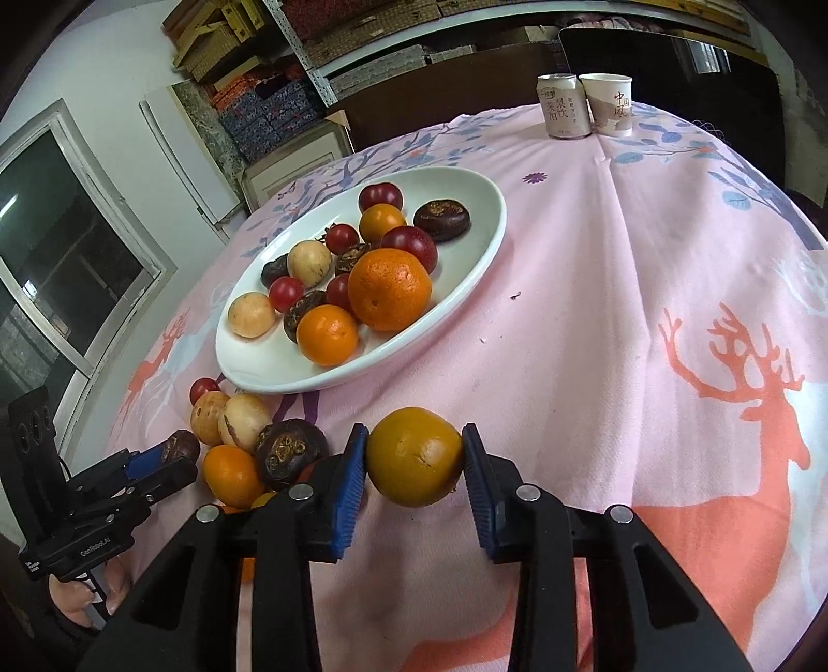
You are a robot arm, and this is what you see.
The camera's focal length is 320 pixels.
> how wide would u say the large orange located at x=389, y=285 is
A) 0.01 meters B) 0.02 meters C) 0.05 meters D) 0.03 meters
C
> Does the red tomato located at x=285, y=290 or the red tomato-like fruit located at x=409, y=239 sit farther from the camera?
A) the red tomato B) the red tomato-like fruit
A
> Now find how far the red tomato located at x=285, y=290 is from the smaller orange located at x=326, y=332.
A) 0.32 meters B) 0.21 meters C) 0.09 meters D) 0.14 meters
C
